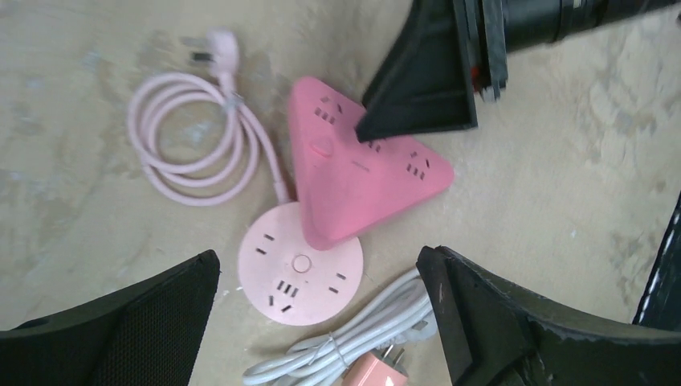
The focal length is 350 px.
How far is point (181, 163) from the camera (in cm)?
29.1
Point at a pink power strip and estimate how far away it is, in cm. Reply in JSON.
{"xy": [362, 181], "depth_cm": 25.9}
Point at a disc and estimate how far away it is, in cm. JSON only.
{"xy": [299, 279], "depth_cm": 29.4}
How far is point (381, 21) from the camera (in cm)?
31.0
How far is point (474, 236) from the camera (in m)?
0.325
